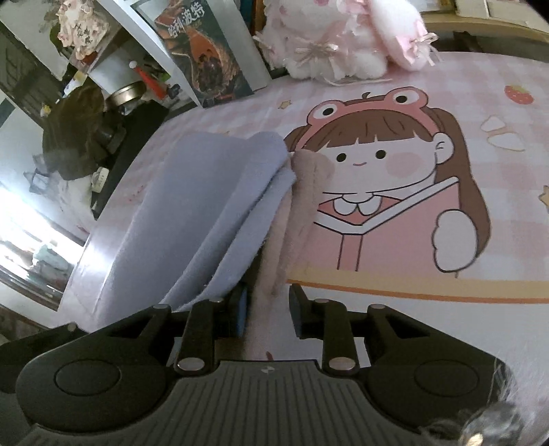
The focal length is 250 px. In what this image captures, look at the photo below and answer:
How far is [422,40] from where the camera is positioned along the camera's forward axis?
186mm

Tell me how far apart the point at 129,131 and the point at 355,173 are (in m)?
0.617

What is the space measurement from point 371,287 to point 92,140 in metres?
0.705

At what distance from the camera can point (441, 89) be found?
7.53 inches

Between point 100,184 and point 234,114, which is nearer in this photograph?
point 234,114

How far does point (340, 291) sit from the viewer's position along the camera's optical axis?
0.158m

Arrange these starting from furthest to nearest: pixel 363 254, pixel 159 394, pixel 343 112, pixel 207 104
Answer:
1. pixel 207 104
2. pixel 343 112
3. pixel 363 254
4. pixel 159 394

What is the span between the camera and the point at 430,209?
0.489ft

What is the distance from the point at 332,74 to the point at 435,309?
28.4cm

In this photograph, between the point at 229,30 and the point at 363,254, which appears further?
the point at 229,30

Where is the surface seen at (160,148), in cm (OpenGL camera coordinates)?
(-22.5, 17.4, -50.1)

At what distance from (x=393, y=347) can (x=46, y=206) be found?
111.07 inches

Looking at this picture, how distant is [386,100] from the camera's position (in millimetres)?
224

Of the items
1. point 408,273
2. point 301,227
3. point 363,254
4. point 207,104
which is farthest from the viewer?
point 207,104

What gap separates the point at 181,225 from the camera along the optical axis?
0.662 ft

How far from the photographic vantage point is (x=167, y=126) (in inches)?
22.23

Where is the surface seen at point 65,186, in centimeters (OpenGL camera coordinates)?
(-62.9, 13.3, -61.9)

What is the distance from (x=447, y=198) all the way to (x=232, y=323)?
160 millimetres

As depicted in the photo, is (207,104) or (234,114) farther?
(207,104)

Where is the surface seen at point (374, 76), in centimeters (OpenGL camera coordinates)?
(13.0, 18.0, -24.4)

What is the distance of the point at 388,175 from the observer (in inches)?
7.12

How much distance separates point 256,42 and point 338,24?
0.192 m

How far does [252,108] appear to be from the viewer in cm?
36.3
